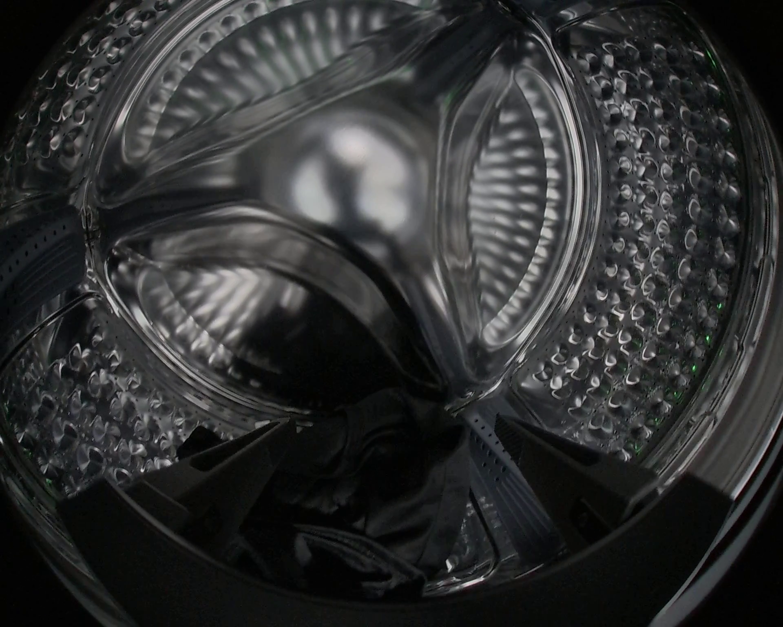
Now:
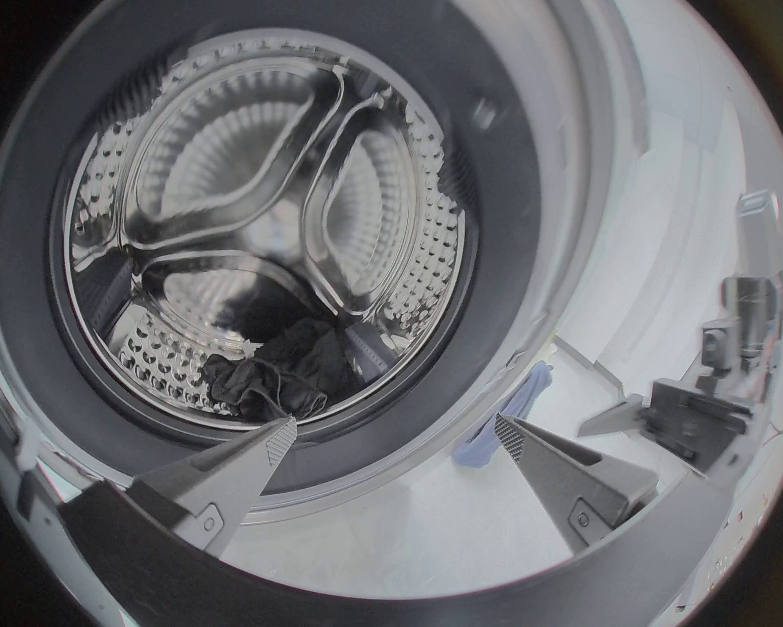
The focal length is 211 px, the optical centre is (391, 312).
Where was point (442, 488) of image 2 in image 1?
out of view
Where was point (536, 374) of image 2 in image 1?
out of view
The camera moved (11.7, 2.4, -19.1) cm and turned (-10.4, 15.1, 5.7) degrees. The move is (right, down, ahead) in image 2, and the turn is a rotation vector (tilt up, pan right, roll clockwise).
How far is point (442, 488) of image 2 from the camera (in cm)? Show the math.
Match in image 1: out of view, so can't triangulate
Estimated depth ≈ 45.2 cm
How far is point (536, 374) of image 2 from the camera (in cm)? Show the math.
Match in image 1: out of view, so can't triangulate
Estimated depth ≈ 41.5 cm
